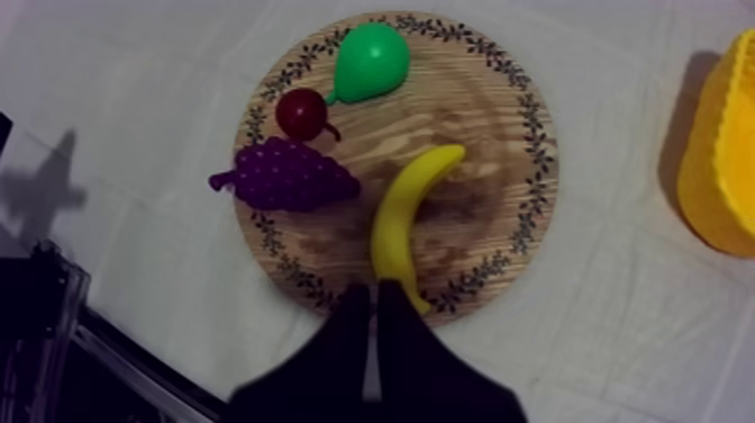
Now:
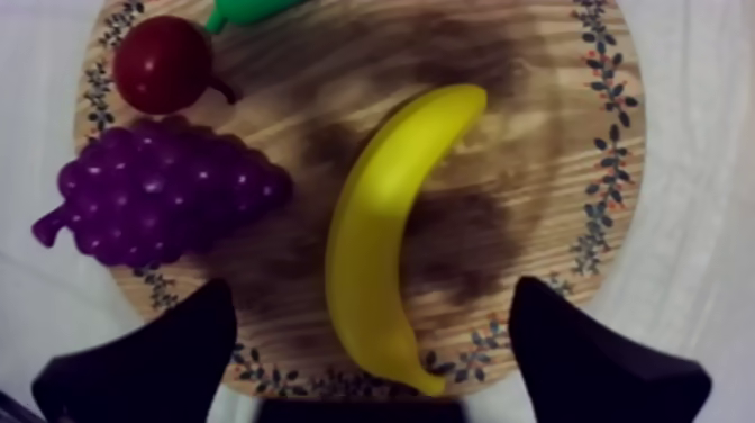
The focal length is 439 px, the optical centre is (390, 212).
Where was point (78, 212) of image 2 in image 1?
[245, 172]
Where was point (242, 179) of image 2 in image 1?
[336, 176]
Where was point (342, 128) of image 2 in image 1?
[390, 163]
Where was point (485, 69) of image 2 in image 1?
[468, 139]
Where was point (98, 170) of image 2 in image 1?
[262, 153]
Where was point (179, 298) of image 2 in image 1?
[281, 243]
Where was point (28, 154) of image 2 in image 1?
[194, 149]
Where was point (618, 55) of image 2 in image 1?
[543, 134]
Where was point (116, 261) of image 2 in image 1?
[256, 205]
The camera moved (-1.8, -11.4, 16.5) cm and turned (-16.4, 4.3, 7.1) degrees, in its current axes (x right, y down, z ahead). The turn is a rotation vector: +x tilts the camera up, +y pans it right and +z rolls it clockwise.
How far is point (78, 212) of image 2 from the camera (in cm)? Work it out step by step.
Same point in image 1: (245, 172)
Lens distortion: too large to triangulate
Depth by eye ≈ 15.8 cm
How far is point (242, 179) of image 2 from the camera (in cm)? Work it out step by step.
Same point in image 1: (336, 176)
Lens distortion: small
With the camera's turn undone = (336, 176) rotated by (16.4, -4.3, -7.1) degrees = (285, 52)
Parallax in y = 52 − 179 = -127 px
Pixels from centre = 52 − 212 = -160 px
Depth = (focal length × move down − pixels from centre × move ahead) / parallax = (439 × (-11.4) − (-160) × 16.5) / (-127) = (-5004.6 − (-2640)) / (-127) = -2364.6 / (-127) = 18.6 cm
